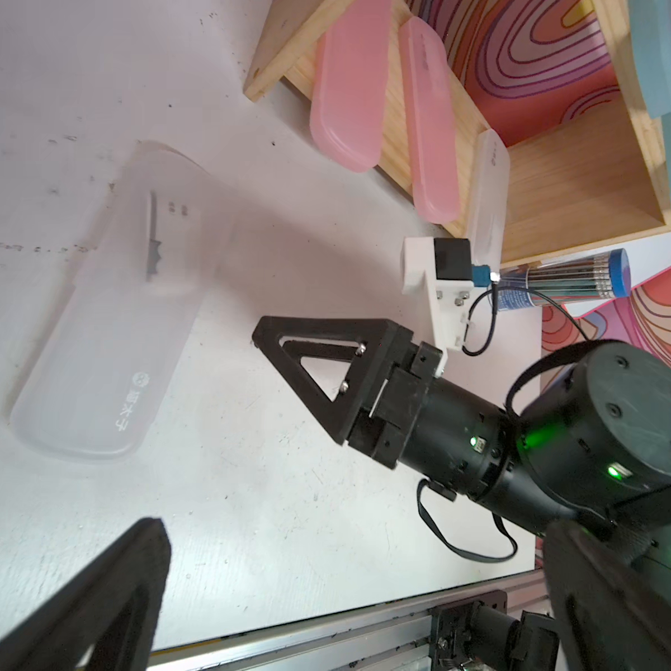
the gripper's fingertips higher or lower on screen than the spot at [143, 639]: Higher.
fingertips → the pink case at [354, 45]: 39 centimetres.
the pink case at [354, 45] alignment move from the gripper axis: 1 centimetre to the left, then 15 centimetres up.
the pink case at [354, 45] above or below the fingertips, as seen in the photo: Above.
